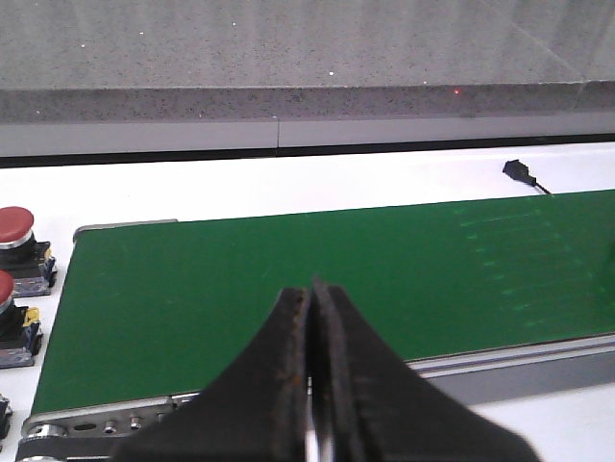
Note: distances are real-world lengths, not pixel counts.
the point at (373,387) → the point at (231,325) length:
25.5 centimeters
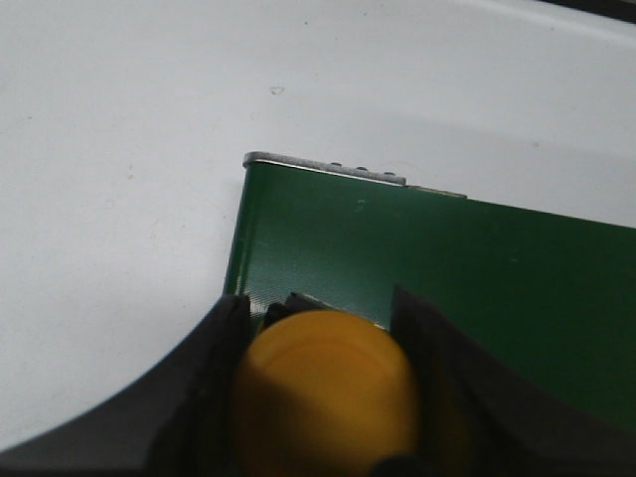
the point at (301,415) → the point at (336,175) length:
15.6 centimeters
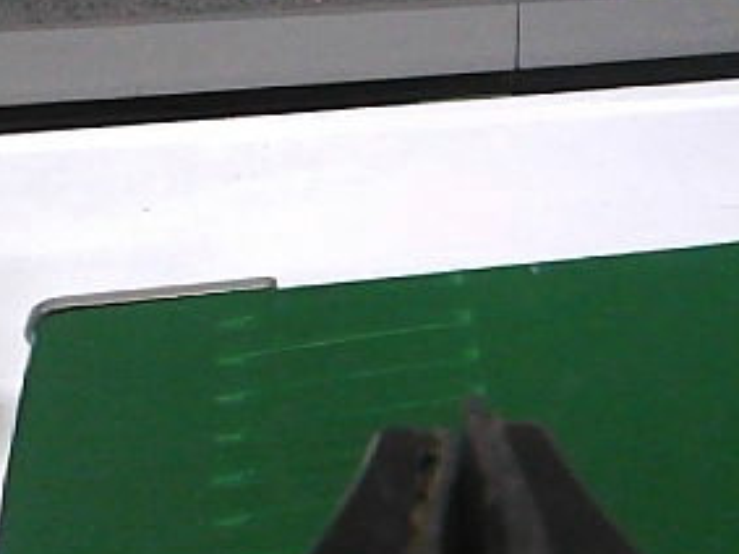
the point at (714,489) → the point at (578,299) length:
8.1 centimeters
